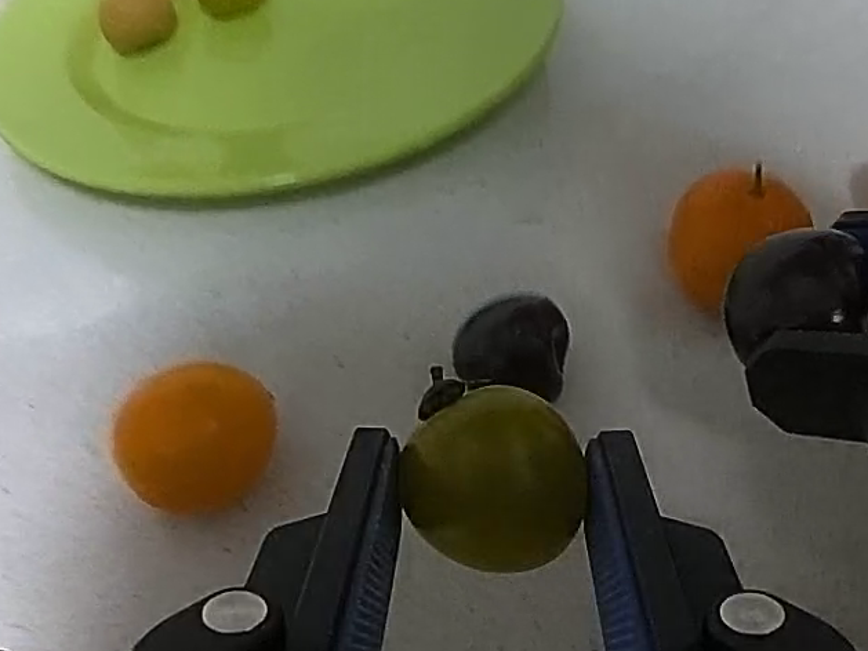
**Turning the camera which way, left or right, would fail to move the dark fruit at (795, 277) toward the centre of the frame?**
Left

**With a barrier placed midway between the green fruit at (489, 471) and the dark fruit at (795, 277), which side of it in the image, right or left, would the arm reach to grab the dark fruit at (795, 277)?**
Right

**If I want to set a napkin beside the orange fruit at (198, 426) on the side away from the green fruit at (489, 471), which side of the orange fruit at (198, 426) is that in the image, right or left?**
Left

